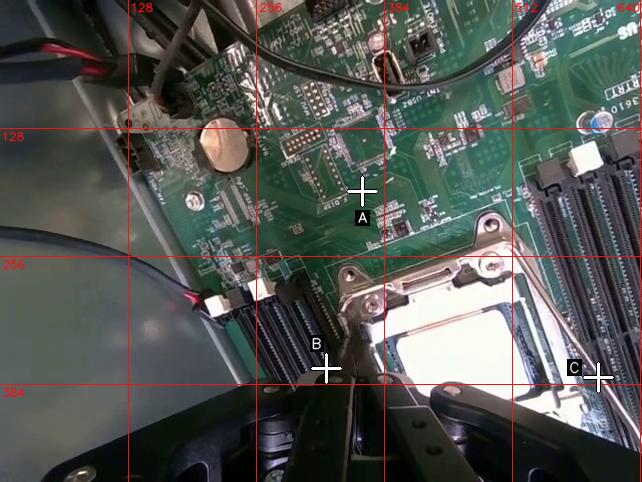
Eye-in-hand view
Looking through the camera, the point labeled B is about 17.2 centimeters away.
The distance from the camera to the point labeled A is 15.0 centimeters.
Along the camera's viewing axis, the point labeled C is 14.4 centimeters out.
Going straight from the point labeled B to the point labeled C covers 10.4 centimeters.
